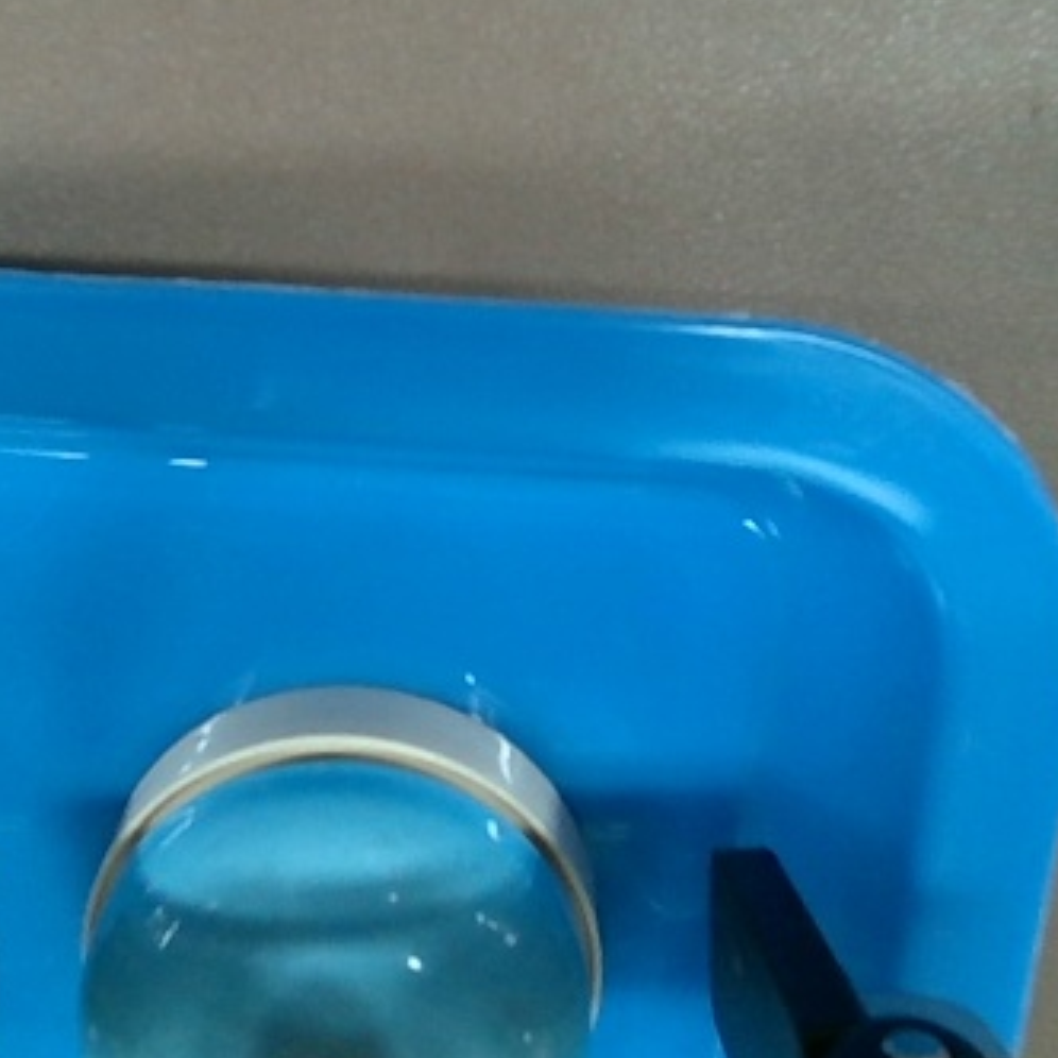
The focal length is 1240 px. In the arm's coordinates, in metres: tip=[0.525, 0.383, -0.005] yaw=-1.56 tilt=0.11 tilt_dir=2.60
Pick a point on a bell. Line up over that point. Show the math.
Bell: pixel (345, 928)
Going straight down, the gripper lands at: (346, 874)
Error right in the picture ≈ 0.004 m
Error up in the picture ≈ 0.015 m, after correcting for the viewing angle (in raw pixels, the point is below the landing spot)
Picture right, in the arm's axes = (cos(yaw), sin(yaw)) = (cos(-1.56), sin(-1.56)) = (0.011, -1.000)
Picture up, in the arm's axes = (-sin(yaw), cos(yaw)) = (1.000, 0.011)
Move = error right · picture right + error up · picture up = 0.004 · (0.011, -1.000) + 0.015 · (1.000, 0.011) = (0.015, -0.004) m
Target = tip + move = (0.525, 0.383) + (0.015, -0.004) = (0.540, 0.379) m
Distance to move = √(0.015² + (-0.004)²) = 0.016 m
Lined up to begin with (within 0.02 m)? 0.016 < 0.02, so yes
